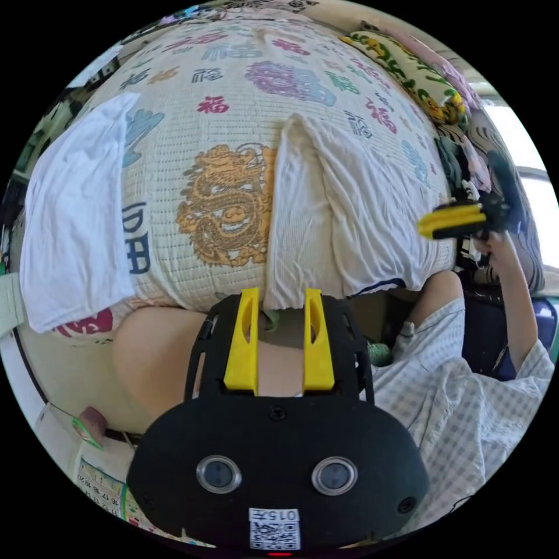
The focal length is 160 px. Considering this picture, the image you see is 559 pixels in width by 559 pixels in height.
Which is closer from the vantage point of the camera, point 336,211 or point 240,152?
point 240,152

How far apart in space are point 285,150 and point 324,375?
26.4cm

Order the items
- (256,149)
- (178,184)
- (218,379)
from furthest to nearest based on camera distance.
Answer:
(256,149) > (178,184) > (218,379)

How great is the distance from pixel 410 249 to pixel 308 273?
281 mm

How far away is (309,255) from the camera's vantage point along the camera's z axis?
0.722 ft

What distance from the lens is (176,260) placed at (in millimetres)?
162

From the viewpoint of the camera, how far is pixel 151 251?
0.15m

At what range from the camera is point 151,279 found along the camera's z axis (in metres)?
0.15

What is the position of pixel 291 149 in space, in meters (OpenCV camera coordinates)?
(0.013, -0.197, 0.190)

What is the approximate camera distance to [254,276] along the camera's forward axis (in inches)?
7.98

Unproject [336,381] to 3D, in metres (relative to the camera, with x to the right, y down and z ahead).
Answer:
(0.023, 0.042, 0.061)

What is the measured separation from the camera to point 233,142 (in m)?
0.17

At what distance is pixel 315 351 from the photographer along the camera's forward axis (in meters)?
0.07

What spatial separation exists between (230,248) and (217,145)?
14.7 centimetres

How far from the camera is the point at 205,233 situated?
171 mm

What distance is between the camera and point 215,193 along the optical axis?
17.0 centimetres

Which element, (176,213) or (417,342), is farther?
(417,342)

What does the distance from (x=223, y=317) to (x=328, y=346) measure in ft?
0.20

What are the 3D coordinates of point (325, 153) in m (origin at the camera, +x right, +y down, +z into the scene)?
(0.068, -0.206, 0.203)

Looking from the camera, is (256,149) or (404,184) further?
(404,184)

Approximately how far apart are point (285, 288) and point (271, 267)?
3.9cm

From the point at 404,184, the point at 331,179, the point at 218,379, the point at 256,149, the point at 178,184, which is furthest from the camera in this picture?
the point at 404,184

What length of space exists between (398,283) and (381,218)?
17.7cm
